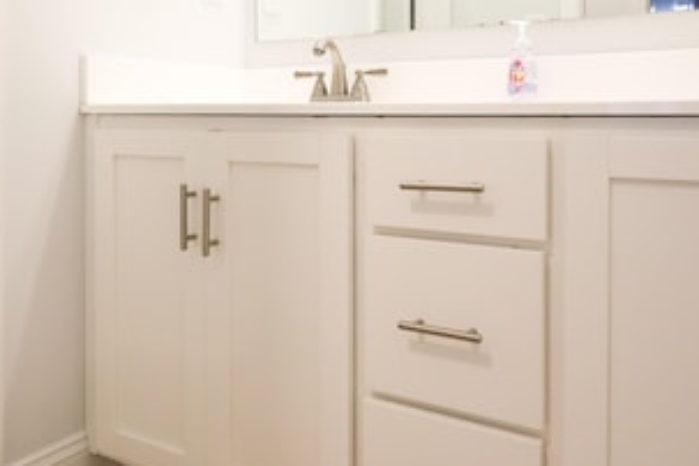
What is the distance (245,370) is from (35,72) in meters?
0.70

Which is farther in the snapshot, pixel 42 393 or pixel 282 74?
pixel 282 74

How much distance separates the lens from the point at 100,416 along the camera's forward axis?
4.93 ft

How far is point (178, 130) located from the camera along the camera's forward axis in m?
1.33

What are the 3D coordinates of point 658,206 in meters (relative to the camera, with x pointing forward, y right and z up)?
(0.98, 0.38, 0.04)

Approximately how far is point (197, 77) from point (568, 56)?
2.77ft

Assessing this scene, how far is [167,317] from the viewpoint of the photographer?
1.39 metres

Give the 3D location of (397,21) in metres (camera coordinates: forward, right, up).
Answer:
(1.73, 0.11, 0.50)

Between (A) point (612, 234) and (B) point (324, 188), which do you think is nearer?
(A) point (612, 234)

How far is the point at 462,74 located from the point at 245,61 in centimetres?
61

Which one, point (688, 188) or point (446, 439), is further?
point (446, 439)

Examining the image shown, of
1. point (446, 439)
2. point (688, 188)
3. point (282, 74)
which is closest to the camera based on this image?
point (688, 188)

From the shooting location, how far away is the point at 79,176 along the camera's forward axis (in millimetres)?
1477

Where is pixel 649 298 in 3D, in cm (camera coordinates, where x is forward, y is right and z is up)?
(99, 37, -8)

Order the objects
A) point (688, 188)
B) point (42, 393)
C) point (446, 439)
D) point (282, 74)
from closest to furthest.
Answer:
1. point (688, 188)
2. point (446, 439)
3. point (42, 393)
4. point (282, 74)

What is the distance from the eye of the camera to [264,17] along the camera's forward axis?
1895mm

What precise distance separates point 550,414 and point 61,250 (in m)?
0.97

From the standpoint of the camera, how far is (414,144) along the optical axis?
1.11 m

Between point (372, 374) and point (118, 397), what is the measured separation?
0.59m

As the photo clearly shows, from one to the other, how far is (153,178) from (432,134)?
0.58 meters

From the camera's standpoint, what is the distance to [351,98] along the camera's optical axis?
5.35 ft

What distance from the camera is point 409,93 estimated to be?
5.56 feet

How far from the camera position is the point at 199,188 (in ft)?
4.33
